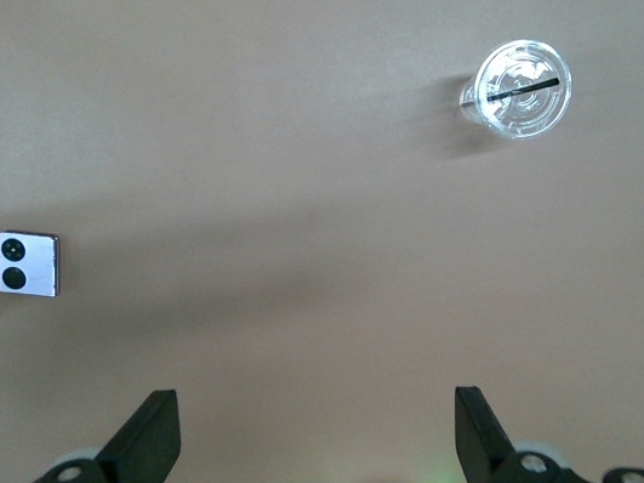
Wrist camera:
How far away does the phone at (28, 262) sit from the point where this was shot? Roughly 0.644 meters from the viewpoint.
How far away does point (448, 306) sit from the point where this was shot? Roughly 0.649 meters from the viewpoint.
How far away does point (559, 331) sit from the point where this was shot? Roughly 0.649 meters from the viewpoint.
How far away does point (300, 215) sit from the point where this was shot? Roughly 0.632 meters from the viewpoint.
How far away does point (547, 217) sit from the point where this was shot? Roughly 0.614 meters from the viewpoint.
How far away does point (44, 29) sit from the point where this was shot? Roughly 0.596 meters from the viewpoint.
